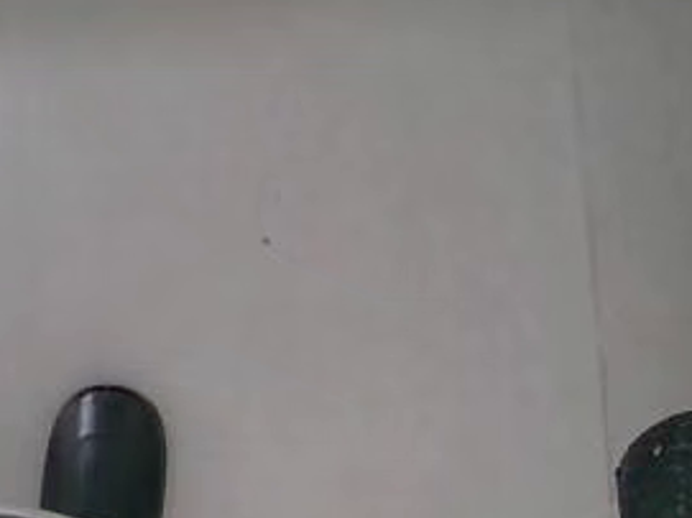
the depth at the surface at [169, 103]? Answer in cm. 63.9cm
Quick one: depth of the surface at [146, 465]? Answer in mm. 620mm
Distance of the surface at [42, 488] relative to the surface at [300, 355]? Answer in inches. 7.3in
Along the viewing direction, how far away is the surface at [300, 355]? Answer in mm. 655mm
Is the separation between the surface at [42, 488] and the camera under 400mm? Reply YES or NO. NO
